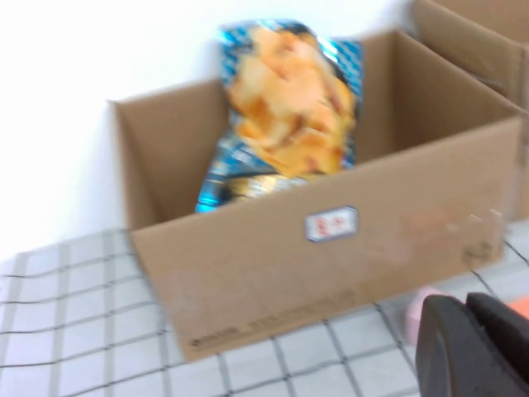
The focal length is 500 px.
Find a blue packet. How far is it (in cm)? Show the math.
Pixel: (293, 80)
Endpoints: (229, 114), (351, 130)
Apparent size = sqrt((351 - 229)**2 + (130 - 114)**2) = 123 px
Physical size ~ 12.0 cm
Distance = focal length * physical size / apparent size = 500 * 12.0 / 123 = 48.8 cm
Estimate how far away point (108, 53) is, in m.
0.47
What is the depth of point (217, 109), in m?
0.52
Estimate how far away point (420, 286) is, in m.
0.45
